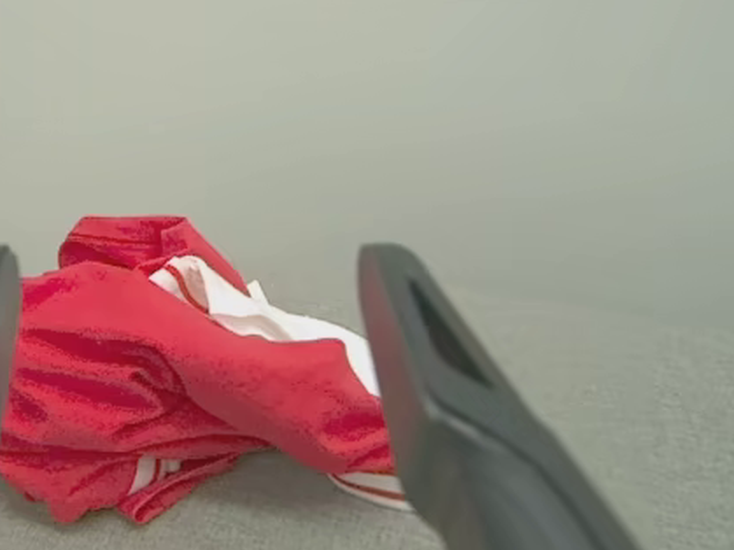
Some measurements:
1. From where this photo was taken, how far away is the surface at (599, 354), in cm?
49 centimetres.
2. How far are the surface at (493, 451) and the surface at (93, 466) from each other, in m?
0.27 metres.
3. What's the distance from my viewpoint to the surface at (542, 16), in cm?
77 centimetres.
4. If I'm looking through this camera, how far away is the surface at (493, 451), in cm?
8 centimetres.
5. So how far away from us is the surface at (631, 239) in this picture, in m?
0.84 metres.
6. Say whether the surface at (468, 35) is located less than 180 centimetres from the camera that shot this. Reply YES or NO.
YES.
